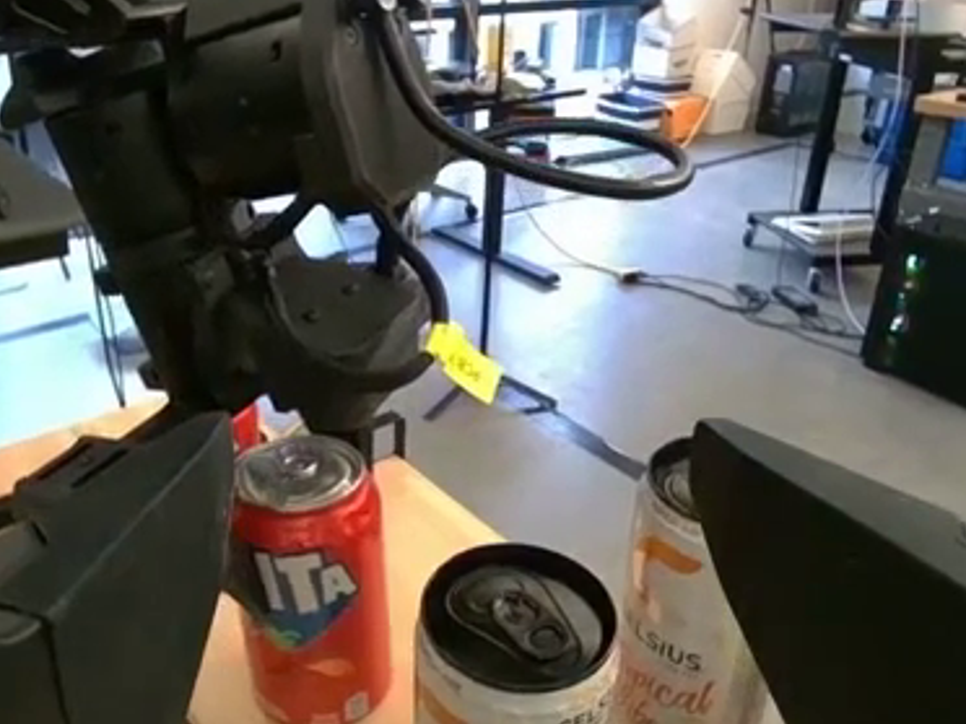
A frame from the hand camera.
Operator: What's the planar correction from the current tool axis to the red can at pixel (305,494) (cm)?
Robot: 5.0 cm to the left, 12.7 cm down.
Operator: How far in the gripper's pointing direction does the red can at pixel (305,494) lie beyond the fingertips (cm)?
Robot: 18.0 cm.
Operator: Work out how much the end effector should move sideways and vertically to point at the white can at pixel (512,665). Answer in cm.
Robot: 1.7 cm to the right, 10.9 cm down.
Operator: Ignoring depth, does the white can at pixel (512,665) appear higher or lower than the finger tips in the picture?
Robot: Lower.
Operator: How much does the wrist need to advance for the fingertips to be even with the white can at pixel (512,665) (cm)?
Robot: 7.5 cm.
